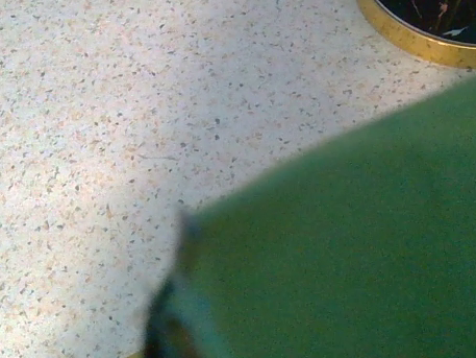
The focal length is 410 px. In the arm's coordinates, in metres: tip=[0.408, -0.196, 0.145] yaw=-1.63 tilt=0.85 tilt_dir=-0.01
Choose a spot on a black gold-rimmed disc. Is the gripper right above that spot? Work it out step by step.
Black gold-rimmed disc: pixel (454, 10)
Where the gripper would land: (298, 331)
Offset right in the picture ≈ 0.100 m
Offset up in the picture ≈ 0.187 m
Picture right, in the arm's axes = (cos(yaw), sin(yaw)) = (cos(-1.63), sin(-1.63)) = (-0.059, -0.998)
Picture up, in the arm's axes = (-sin(yaw), cos(yaw)) = (0.998, -0.059)
Move = offset right × picture right + offset up × picture up = 0.100 × (-0.059, -0.998) + 0.187 × (0.998, -0.059) = (0.181, -0.111) m
Target = tip + move = (0.408, -0.196) + (0.181, -0.111) = (0.589, -0.307) m
Length of the move = √(0.181² + (-0.111)²) = 0.212 m
Lined up (within 0.02 m)? 0.212 ≥ 0.02, so no
